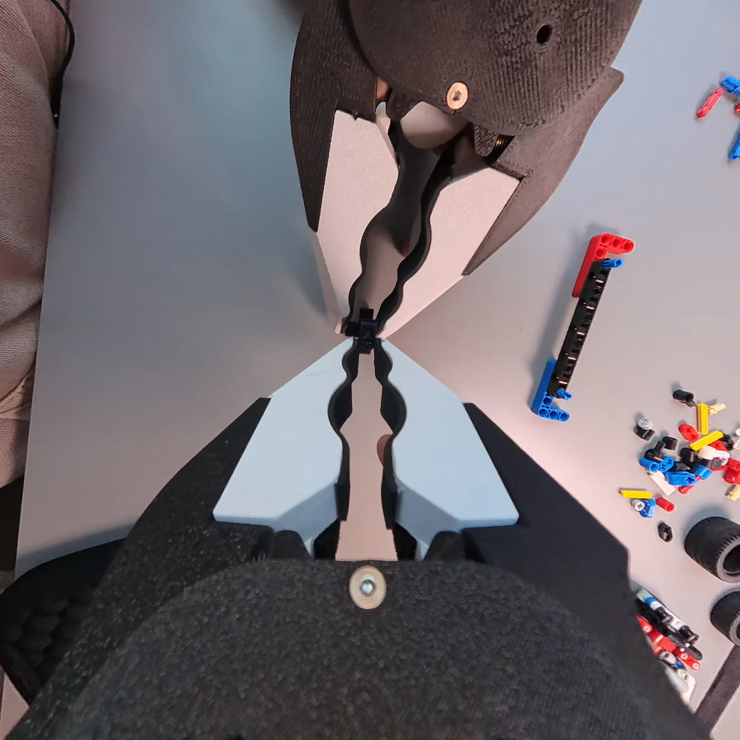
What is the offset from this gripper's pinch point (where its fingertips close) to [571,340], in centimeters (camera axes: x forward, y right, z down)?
(3.9, 12.5, -0.4)

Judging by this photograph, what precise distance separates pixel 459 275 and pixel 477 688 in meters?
0.129

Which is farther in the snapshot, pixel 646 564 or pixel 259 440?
pixel 646 564

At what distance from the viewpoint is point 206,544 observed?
0.059 m

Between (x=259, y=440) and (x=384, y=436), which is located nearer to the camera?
(x=259, y=440)

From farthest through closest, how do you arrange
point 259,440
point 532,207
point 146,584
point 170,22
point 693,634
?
point 693,634 > point 170,22 > point 532,207 > point 259,440 > point 146,584

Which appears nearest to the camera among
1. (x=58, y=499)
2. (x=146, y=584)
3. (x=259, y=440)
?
(x=146, y=584)

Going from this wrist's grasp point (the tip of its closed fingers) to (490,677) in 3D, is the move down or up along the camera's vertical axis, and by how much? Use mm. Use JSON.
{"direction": "down", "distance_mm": 55}

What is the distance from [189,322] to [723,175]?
340 millimetres

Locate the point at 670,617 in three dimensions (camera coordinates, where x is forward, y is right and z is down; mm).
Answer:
(231, 224, 184)

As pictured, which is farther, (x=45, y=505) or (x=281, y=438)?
(x=45, y=505)

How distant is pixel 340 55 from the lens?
8.6 cm

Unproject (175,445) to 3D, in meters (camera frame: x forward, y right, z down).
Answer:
(0.197, -0.123, 0.048)

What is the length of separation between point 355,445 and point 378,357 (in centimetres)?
10.1

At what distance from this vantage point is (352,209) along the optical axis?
0.384 feet

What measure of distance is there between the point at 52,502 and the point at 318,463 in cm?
23.2

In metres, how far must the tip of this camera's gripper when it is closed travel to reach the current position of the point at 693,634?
0.337

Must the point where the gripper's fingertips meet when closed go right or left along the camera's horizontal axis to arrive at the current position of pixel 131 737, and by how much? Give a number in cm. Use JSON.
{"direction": "left", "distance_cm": 2.8}

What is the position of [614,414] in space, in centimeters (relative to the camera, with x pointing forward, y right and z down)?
(22.2, 17.4, 3.2)

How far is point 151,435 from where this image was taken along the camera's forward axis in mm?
194

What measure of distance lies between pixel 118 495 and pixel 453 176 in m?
0.258

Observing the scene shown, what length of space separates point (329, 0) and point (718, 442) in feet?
1.122

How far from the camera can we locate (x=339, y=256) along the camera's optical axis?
0.132 m

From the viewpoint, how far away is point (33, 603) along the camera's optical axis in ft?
0.615

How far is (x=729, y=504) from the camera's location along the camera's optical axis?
0.248m

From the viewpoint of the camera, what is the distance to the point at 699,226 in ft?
0.653

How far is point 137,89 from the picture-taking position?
157 mm
